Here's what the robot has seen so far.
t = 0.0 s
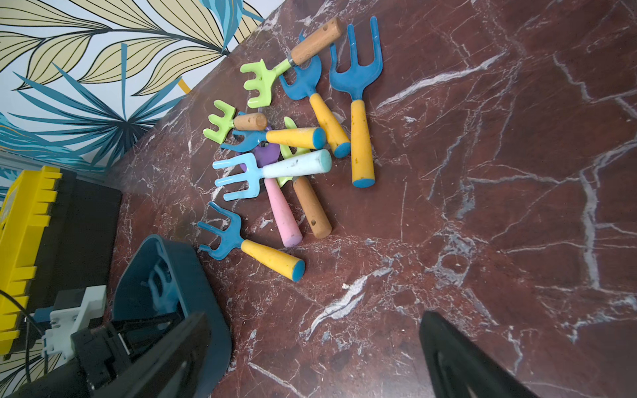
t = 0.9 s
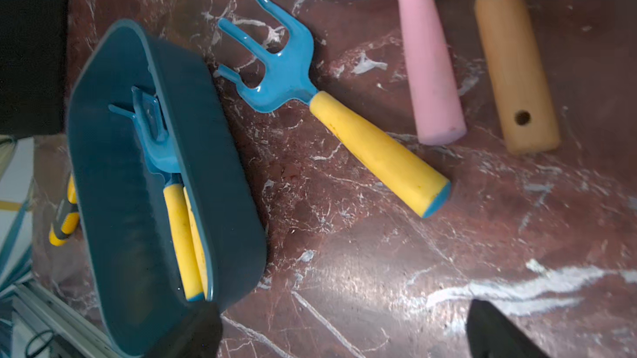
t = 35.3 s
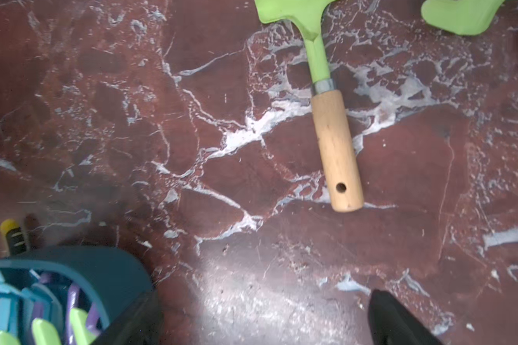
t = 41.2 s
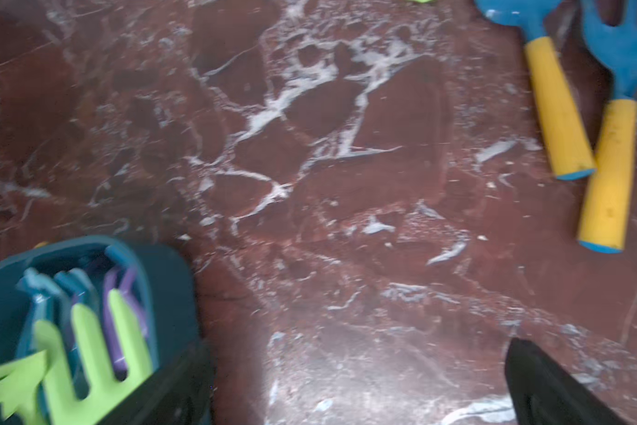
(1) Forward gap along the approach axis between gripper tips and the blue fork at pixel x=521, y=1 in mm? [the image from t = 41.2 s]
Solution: 220
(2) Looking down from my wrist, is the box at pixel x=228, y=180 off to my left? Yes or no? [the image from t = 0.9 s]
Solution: Yes
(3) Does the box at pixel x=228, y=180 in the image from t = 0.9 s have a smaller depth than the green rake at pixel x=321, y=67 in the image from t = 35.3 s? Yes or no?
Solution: No
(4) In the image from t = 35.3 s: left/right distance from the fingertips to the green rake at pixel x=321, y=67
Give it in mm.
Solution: right: 41
